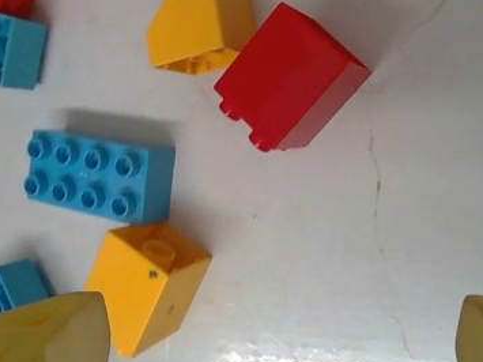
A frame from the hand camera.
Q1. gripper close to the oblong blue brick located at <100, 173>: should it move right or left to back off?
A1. right

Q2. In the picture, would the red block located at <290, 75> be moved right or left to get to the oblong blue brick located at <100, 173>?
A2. left

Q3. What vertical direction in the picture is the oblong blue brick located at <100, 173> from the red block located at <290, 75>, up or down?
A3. down

